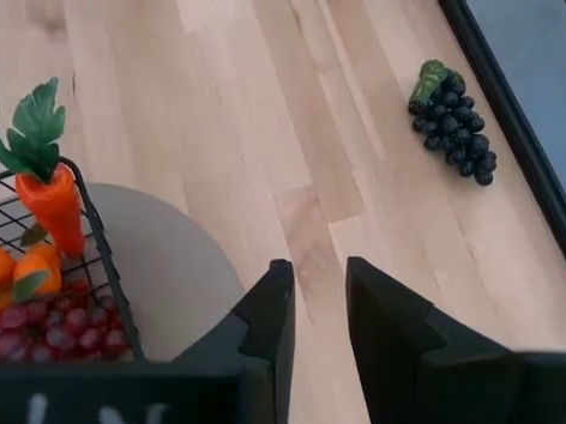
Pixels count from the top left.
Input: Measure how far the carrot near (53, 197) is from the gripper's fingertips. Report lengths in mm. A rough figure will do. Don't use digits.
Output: two hundred fifty millimetres
